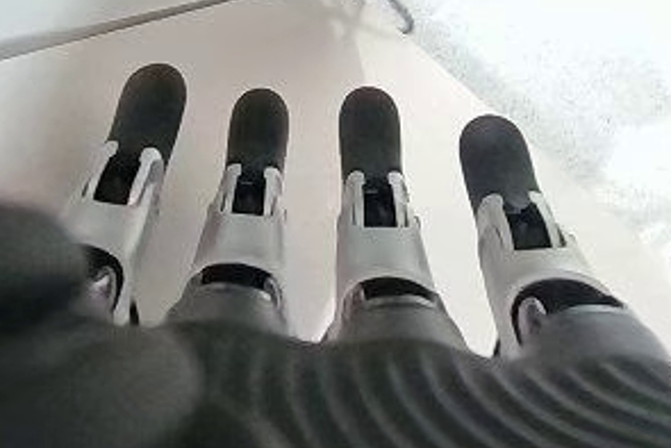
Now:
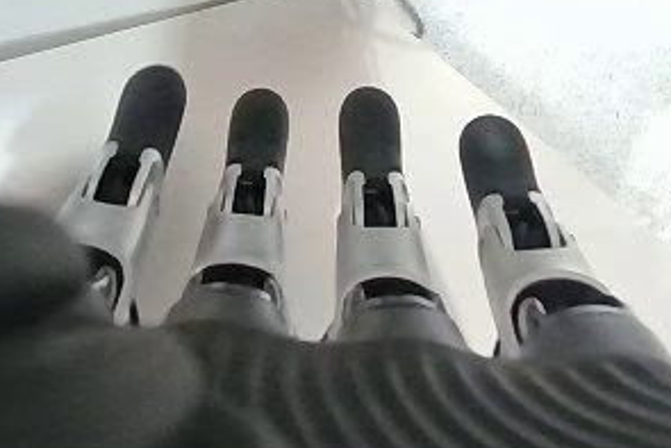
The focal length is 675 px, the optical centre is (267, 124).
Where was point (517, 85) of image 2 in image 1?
[509, 88]
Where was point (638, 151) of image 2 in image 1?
[627, 156]
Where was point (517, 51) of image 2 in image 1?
[509, 54]
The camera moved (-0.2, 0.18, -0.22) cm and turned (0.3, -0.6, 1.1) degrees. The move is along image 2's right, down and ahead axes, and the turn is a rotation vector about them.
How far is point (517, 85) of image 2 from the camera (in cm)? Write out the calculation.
Same point in image 1: (509, 88)
Lens distortion: small
Corrected for the turn = (509, 88) rotated by (-0.3, 0.6, -1.1) degrees = (516, 87)
Parallax in y = 87 - 85 = 2 px, too small to triangulate
Estimated depth ~ 52.8 cm
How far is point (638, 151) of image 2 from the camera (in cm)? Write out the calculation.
Same point in image 1: (627, 156)
Lens distortion: small
Corrected for the turn = (627, 156) rotated by (-0.3, 0.6, -1.1) degrees = (637, 153)
Parallax in y = 153 - 151 = 2 px, too small to triangulate
Estimated depth ~ 51.7 cm
